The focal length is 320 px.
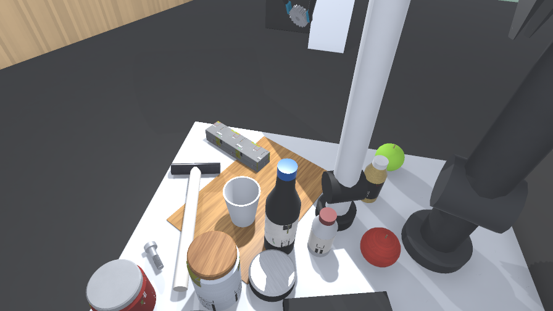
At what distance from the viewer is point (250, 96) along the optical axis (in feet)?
8.169

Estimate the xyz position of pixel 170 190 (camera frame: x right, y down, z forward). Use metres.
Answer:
(-0.239, 0.078, 0.711)

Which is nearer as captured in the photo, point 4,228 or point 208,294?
point 208,294

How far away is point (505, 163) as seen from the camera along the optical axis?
0.429 meters

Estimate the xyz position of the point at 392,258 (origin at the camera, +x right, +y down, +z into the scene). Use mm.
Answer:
(208, 185, 569)

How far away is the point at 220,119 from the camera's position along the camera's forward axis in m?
2.282

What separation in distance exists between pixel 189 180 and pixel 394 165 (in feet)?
1.560

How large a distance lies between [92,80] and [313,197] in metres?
2.496

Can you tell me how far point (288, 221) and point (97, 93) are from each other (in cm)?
242.6

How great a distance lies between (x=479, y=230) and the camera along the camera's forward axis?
677mm

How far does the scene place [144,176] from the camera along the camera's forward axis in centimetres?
189.0

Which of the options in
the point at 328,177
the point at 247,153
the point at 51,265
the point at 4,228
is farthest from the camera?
the point at 4,228

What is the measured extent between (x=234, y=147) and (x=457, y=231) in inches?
19.20

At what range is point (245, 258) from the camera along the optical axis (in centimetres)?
60.6

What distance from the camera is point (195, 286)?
0.478 meters

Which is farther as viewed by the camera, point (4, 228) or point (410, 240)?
point (4, 228)

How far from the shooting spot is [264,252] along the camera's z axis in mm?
579
